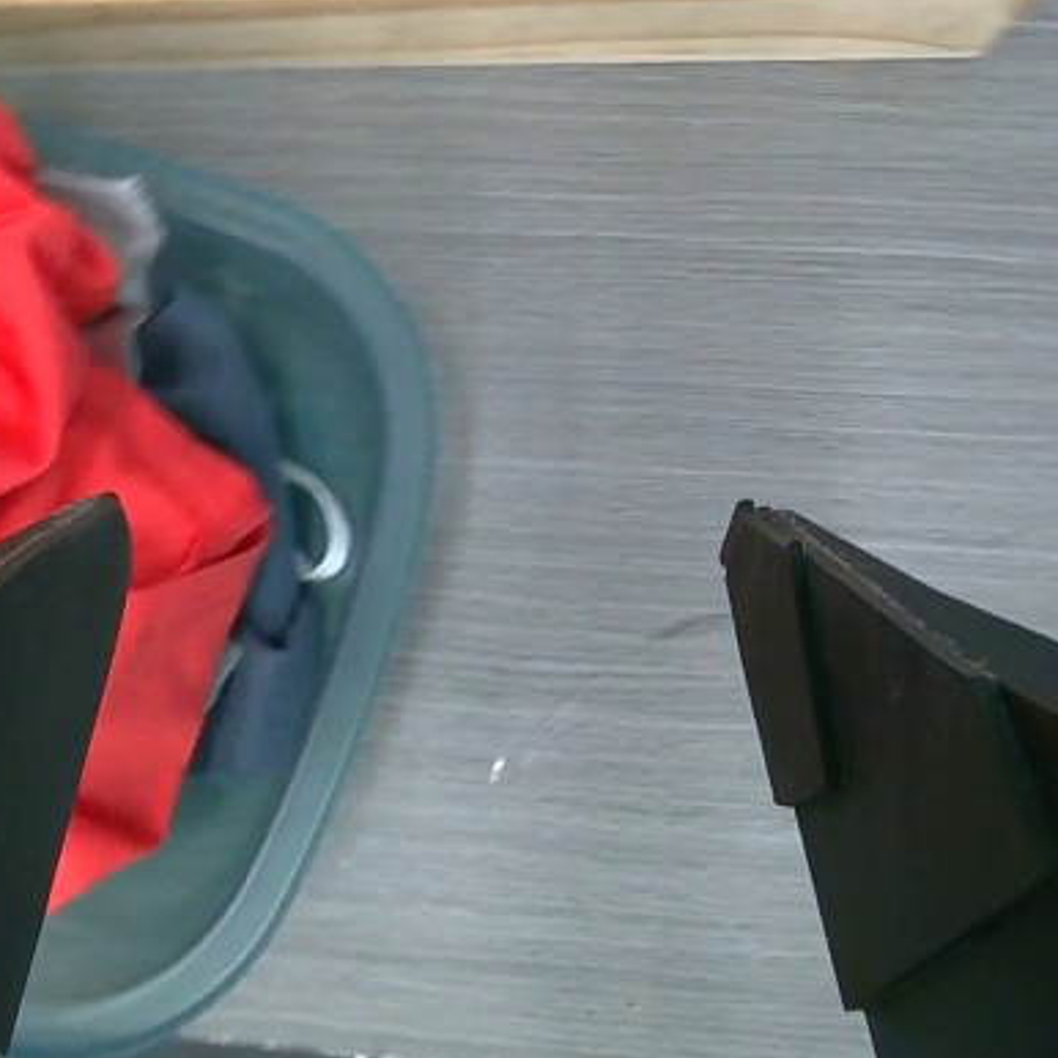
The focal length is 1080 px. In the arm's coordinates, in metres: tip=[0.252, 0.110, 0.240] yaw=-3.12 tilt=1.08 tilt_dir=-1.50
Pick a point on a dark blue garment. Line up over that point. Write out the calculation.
Dark blue garment: pixel (215, 385)
Spot straight below the gripper: (496, 594)
Gap right in the picture: about -0.085 m
Gap up in the picture: about 0.062 m
Picture right, in the arm's axes = (cos(yaw), sin(yaw)) = (cos(-3.12), sin(-3.12)) = (-1.000, -0.022)
Picture up, in the arm's axes = (-sin(yaw), cos(yaw)) = (0.022, -1.000)
Move = gap right * picture right + gap up * picture up = -0.085 * (-1.000, -0.022) + 0.062 * (0.022, -1.000) = (0.086, -0.060) m
Target = tip + move = (0.252, 0.110) + (0.086, -0.060) = (0.338, 0.050) m
Distance to move = sqrt(0.086^2 + (-0.060)^2) = 0.105 m
Lined up already (within 0.02 m)? 0.105 >= 0.02, so no
